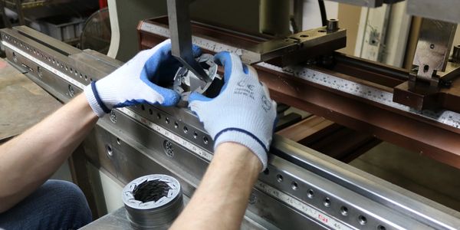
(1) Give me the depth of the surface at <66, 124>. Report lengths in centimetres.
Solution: 114.9
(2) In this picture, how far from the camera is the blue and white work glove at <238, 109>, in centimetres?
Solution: 94.4
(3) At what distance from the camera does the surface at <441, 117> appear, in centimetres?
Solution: 111.0
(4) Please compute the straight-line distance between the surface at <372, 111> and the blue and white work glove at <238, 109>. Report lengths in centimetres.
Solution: 36.2
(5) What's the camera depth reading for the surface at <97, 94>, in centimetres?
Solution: 112.4
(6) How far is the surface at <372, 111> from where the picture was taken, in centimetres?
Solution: 119.2
